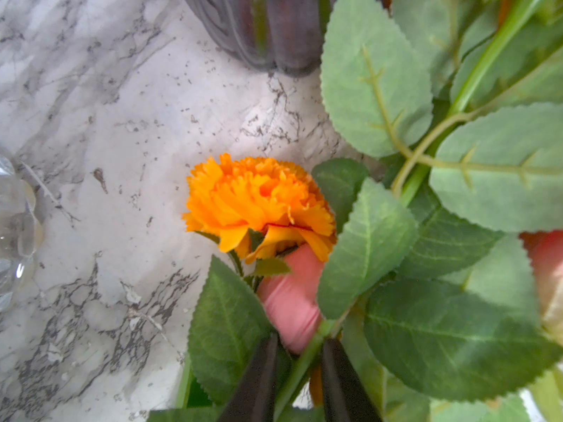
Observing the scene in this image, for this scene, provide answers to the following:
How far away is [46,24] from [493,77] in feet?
0.736

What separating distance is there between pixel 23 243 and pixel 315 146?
0.171m

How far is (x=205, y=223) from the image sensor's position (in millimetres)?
97

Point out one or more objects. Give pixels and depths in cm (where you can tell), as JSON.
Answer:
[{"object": "smooth pink bud", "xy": [291, 307]}, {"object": "frilly orange marigold", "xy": [260, 204], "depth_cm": 9.2}]

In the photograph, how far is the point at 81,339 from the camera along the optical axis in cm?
13.8

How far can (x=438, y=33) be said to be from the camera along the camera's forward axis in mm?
82

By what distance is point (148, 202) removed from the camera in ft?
0.447

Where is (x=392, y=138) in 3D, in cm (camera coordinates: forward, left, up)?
(8.4, -4.1, 2.5)

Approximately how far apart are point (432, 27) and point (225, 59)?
0.099 metres

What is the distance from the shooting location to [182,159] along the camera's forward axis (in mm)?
134

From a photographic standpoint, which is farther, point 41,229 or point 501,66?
point 41,229

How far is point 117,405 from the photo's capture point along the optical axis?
0.135 m

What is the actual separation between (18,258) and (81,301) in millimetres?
43

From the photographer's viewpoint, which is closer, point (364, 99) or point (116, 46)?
point (364, 99)

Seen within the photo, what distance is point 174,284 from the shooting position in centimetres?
13.3

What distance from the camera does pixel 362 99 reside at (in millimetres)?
82

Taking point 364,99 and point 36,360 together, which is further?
point 36,360

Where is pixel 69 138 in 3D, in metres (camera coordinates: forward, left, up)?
(0.143, 0.119, 0.038)
